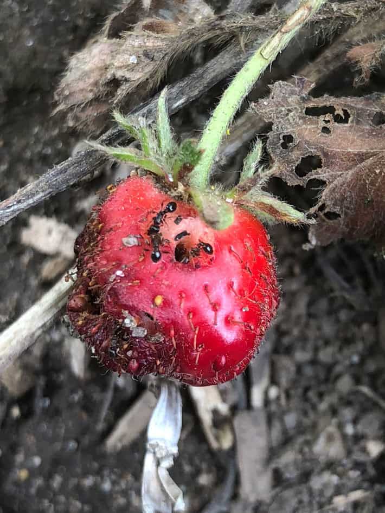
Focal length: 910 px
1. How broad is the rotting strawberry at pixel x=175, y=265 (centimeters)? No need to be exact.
2 centimetres
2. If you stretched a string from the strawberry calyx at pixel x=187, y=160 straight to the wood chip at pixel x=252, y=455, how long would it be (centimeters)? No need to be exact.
5 centimetres
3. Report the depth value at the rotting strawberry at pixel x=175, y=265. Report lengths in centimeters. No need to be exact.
8 centimetres
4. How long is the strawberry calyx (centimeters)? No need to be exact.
2 centimetres
